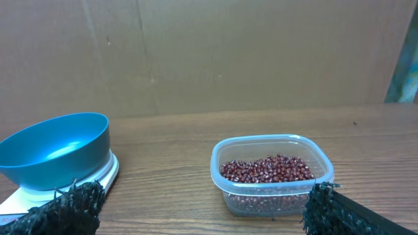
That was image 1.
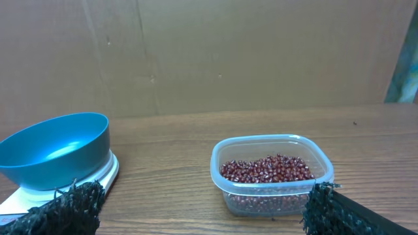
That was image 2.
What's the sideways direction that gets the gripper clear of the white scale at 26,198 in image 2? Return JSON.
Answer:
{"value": "right"}
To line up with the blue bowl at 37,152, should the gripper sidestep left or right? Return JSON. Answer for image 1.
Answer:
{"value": "left"}
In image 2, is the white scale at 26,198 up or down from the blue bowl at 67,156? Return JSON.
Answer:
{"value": "down"}
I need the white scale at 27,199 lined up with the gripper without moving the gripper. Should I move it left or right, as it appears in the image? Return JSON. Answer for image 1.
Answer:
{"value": "right"}
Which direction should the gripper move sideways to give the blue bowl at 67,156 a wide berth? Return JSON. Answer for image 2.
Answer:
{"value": "right"}
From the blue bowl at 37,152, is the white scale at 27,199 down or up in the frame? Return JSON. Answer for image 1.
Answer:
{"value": "down"}
